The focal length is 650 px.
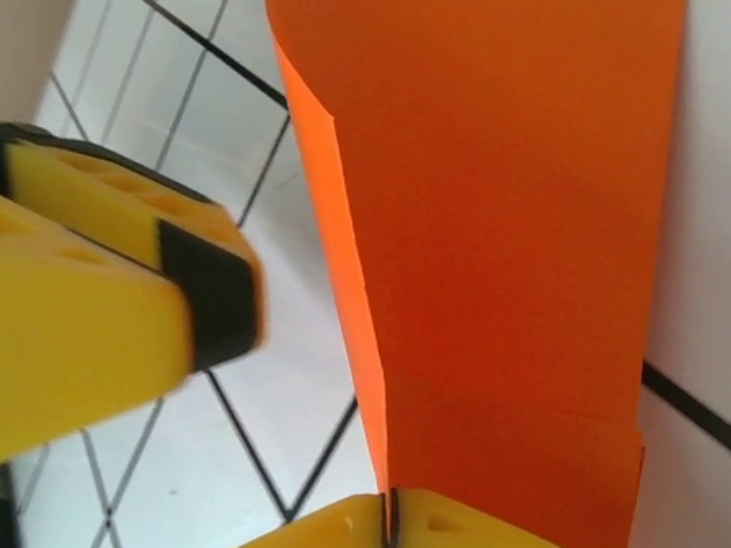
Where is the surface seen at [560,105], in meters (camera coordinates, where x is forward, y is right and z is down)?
(0.135, 0.041, -0.035)

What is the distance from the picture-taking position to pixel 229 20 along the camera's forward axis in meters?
0.296

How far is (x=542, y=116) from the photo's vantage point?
13.6 cm

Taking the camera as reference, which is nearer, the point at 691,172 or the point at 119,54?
the point at 691,172

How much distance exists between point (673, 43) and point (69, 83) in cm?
48.7

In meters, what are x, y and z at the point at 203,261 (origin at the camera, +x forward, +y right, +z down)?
(0.108, -0.027, -0.002)

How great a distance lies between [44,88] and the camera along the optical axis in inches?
22.36

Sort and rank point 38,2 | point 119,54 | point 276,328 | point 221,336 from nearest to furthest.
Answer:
point 221,336, point 276,328, point 119,54, point 38,2

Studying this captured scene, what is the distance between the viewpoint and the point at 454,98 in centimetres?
14.3

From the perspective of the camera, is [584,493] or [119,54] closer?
[584,493]

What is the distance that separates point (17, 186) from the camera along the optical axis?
0.124m

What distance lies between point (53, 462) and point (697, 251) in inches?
14.15

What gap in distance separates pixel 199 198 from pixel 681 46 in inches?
3.99

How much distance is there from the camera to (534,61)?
14.0cm

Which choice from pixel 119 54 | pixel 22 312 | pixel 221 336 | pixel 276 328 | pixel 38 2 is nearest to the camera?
pixel 22 312

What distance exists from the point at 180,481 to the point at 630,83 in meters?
0.209

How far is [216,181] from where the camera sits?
273 mm

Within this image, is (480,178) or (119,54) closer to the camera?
(480,178)

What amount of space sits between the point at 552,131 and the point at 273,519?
0.140m

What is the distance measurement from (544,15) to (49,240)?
4.37 inches

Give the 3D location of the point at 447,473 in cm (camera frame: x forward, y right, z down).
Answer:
(12.1, 1.6, 3.8)

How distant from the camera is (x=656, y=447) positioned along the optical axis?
0.115m

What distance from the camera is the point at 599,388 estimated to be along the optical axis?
0.120 metres
